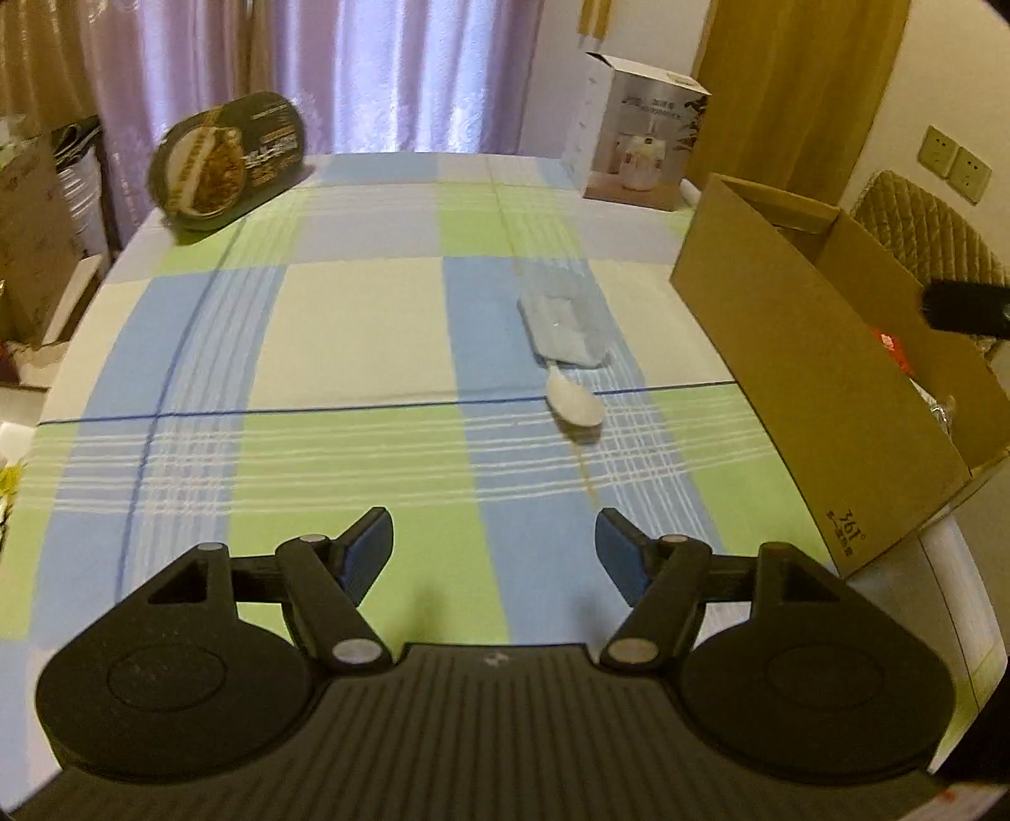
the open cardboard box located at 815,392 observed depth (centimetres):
27.8
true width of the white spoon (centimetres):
4.8
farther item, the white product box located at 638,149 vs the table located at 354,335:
white product box
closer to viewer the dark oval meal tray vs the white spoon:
white spoon
